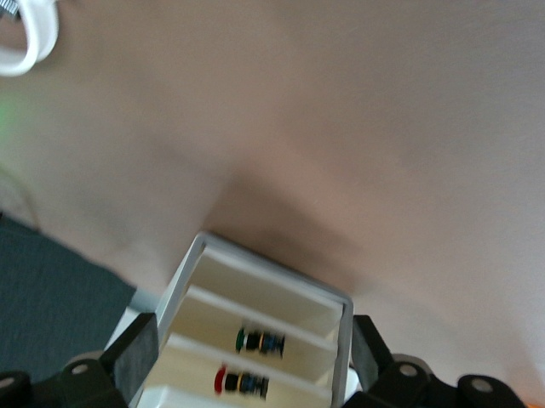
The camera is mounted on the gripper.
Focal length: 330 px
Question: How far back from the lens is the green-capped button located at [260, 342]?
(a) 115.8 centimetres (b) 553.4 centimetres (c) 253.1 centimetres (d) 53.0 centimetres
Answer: (d)

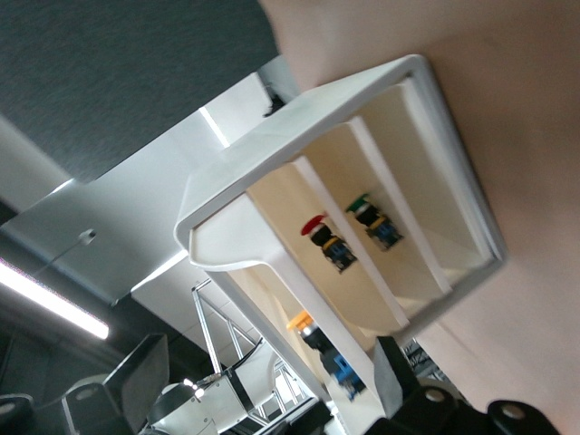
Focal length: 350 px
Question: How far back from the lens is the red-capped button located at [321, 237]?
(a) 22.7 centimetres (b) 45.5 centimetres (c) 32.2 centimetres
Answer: (b)

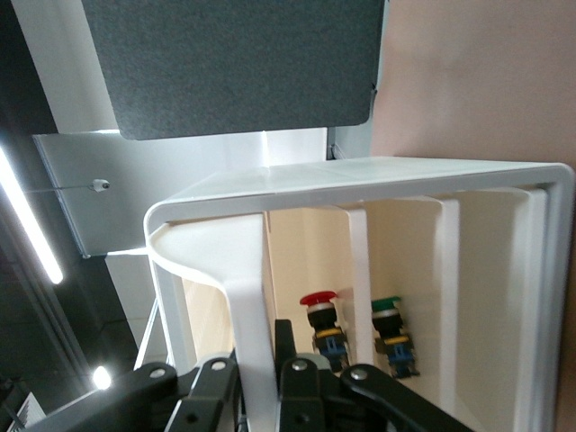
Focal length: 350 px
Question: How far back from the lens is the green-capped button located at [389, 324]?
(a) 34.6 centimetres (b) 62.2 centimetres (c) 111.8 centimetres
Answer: (a)

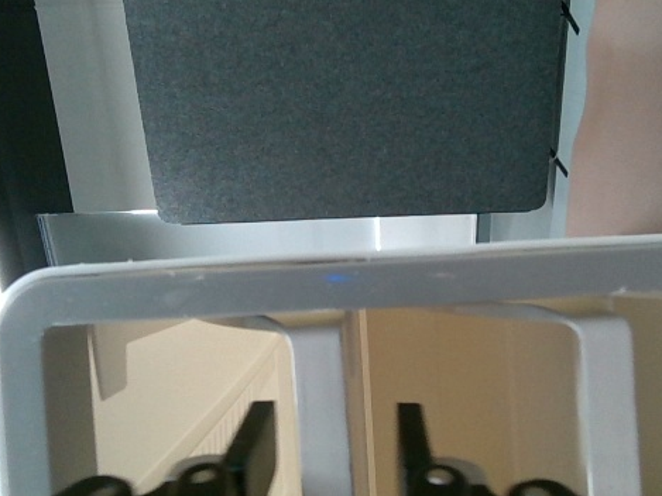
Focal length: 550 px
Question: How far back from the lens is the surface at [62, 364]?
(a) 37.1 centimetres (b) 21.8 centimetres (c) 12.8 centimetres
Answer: (c)

